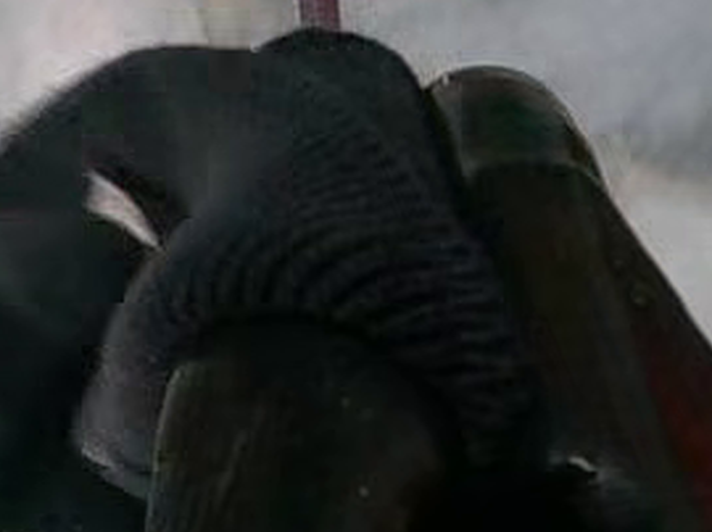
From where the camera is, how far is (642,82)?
763 millimetres

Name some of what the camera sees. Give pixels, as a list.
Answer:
- black cloth (243, 230)

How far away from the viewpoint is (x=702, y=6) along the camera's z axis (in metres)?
0.780

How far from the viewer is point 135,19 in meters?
0.733

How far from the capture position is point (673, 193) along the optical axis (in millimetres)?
749

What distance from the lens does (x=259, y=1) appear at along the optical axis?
2.440 feet

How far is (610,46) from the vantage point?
0.767m
